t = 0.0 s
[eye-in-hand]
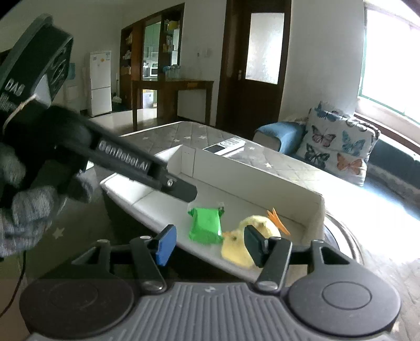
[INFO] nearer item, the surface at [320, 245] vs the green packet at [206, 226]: The surface at [320, 245].
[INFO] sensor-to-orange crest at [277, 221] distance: 25cm.
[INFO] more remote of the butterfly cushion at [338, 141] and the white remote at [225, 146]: The butterfly cushion.
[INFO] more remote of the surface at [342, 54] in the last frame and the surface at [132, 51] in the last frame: The surface at [132, 51] in the last frame.
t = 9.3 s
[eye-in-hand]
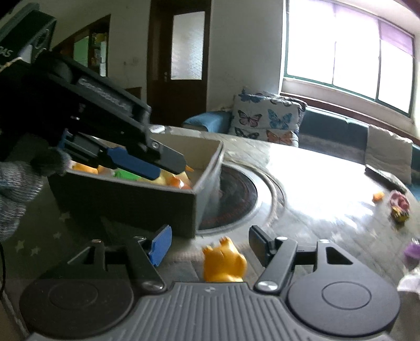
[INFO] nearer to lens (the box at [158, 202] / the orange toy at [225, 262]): The orange toy.
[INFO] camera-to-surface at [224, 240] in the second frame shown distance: 19cm.
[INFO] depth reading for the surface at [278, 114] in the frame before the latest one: 191cm.
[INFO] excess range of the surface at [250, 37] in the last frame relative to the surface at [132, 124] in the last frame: 146cm.
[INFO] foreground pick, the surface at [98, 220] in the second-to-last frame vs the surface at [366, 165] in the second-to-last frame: The surface at [98, 220] in the second-to-last frame.
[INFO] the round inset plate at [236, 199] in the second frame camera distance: 32cm.
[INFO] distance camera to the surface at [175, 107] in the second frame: 243cm.
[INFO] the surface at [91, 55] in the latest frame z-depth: 242cm.
